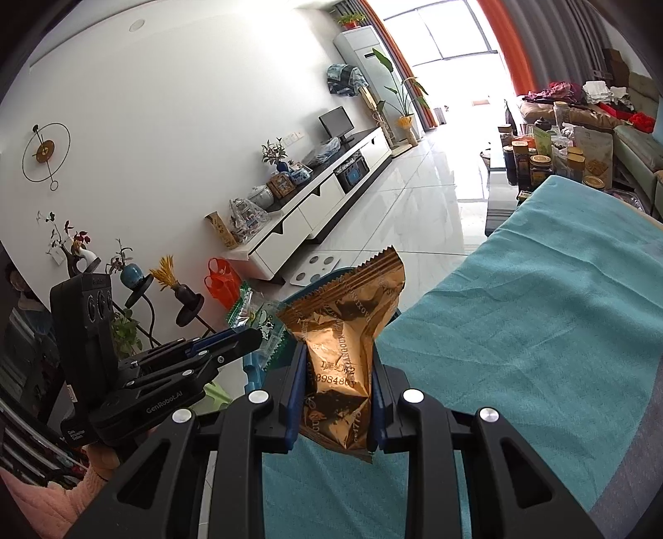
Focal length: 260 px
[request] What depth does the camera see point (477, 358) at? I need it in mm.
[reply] 132 millimetres
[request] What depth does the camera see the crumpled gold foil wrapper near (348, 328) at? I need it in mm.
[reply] 109 millimetres
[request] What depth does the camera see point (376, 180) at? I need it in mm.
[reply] 2247 millimetres
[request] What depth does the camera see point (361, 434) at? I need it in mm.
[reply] 85 millimetres
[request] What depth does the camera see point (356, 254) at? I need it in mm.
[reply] 1539 millimetres
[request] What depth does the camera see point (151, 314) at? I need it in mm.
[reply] 1279 millimetres
